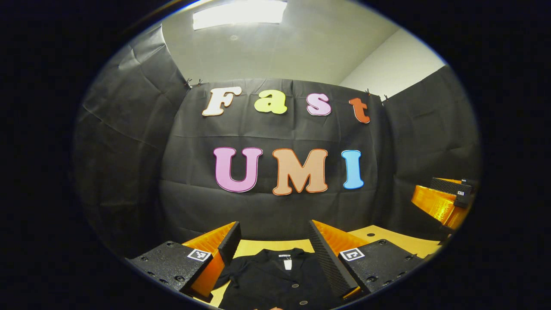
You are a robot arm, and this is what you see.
**Camera-wise, the point at 363,195 or the point at 289,67, which is closer? Return JSON.**
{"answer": "point at 363,195"}

**What distance separates the point at 280,170 from the camera in m? Return JSON.**
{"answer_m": 0.8}

**Please report the distance between the lens and the point at 213,71. Measure in m. Return JSON.**
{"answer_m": 1.8}

**nearer the camera? the point at 359,198 or the point at 350,75
Return JSON.**
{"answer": "point at 359,198"}

**How far is the point at 206,76 from where the picture was taken in m? Return JSON.**
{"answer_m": 1.9}

